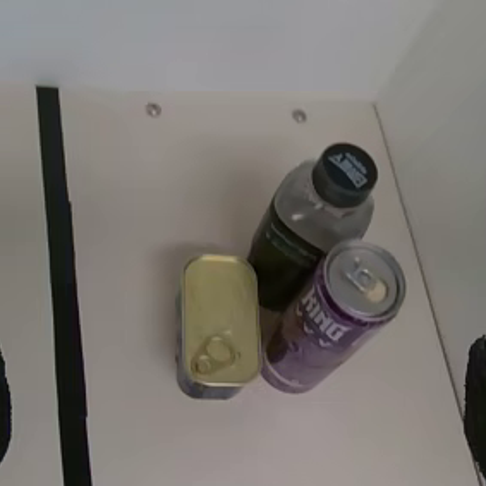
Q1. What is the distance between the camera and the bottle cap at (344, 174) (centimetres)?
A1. 42.4

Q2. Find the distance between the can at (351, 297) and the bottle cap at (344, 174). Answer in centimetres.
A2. 8.0

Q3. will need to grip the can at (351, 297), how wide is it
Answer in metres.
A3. 0.051

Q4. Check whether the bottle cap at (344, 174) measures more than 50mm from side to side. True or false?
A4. False.

